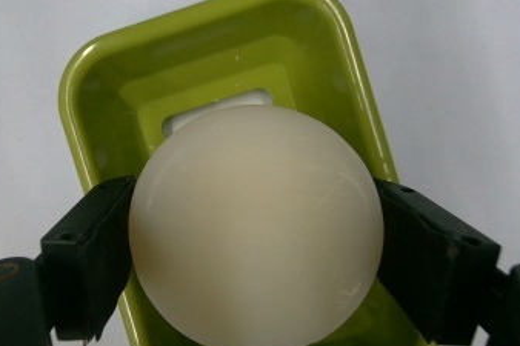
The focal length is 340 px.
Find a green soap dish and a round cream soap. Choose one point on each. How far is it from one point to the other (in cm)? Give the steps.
Green soap dish: pixel (260, 40), depth ≈ 11.6 cm
Round cream soap: pixel (256, 219), depth ≈ 7.4 cm
Offset across the image ≈ 5.7 cm
Depth offset = 11.6 − 7.4 = 4.2 cm
Total distance = √(offset across the image² + depth offset²) = √(5.7² + 4.2²) = 7.1 cm
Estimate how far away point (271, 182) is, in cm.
7.4
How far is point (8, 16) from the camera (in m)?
0.142
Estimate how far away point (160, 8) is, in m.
0.138
